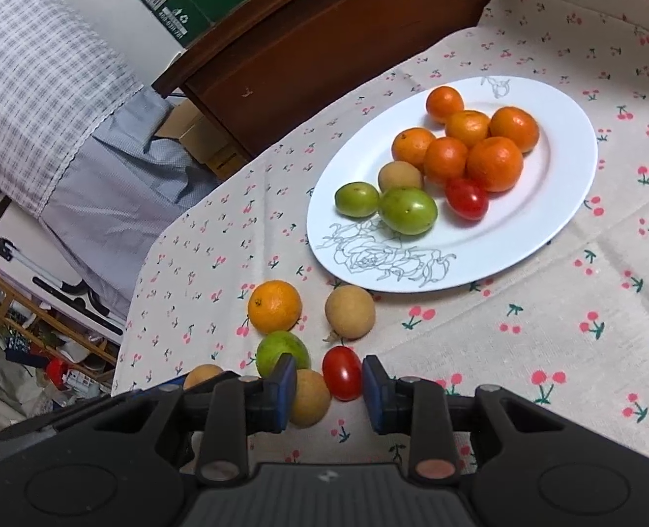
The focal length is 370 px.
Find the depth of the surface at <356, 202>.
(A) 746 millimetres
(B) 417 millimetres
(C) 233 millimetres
(C)

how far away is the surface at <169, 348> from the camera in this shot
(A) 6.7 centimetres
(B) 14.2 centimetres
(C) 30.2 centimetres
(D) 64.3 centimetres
(C)

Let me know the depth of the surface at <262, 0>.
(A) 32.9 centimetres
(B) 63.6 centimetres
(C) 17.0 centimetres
(A)

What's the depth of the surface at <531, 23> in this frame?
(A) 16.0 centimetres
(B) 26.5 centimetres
(B)

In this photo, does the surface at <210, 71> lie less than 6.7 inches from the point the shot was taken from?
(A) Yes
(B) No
(B)

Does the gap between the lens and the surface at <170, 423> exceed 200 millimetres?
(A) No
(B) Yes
(A)

